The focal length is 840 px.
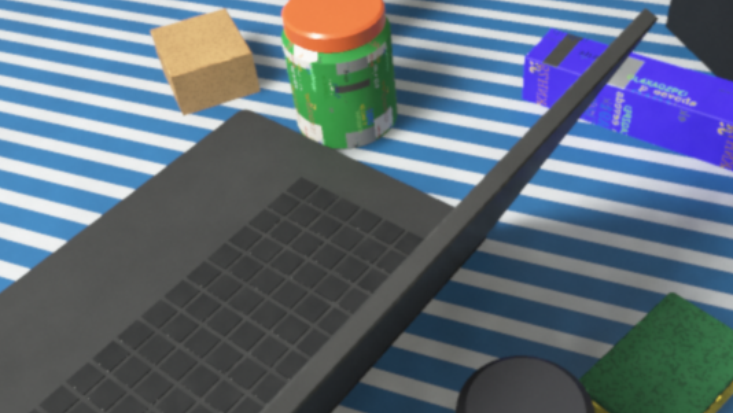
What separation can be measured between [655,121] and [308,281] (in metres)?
0.27

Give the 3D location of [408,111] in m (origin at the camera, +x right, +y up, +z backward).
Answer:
(0.033, 0.074, -0.659)

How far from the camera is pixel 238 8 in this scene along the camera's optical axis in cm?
78.8

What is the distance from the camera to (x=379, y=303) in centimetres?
27.6

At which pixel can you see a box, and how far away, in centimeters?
[205,61], 66.2 centimeters

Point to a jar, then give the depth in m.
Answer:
[341,63], 0.572 m

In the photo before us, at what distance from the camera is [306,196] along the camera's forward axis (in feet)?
1.92

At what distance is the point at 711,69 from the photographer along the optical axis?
66.0cm

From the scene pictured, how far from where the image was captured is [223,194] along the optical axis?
0.59 m

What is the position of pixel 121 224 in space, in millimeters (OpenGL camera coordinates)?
(-168, -12, -582)

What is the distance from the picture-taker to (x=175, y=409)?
1.550ft

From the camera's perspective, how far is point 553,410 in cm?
31.5

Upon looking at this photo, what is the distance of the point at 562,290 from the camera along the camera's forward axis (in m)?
0.52
